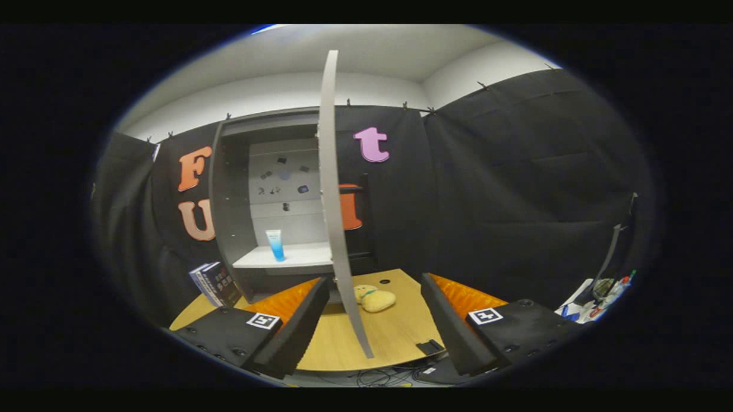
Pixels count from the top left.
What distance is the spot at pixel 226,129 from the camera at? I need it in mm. It's 513 mm away.
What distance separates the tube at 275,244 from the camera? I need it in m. Looks like 0.556 m.
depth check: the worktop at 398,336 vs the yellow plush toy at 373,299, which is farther I'd go with the yellow plush toy.
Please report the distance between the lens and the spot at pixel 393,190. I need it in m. The spot at pixel 393,190 sits about 1.056 m away.
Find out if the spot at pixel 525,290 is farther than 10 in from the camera Yes.
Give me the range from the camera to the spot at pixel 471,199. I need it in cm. I'd estimate 92.2 cm.
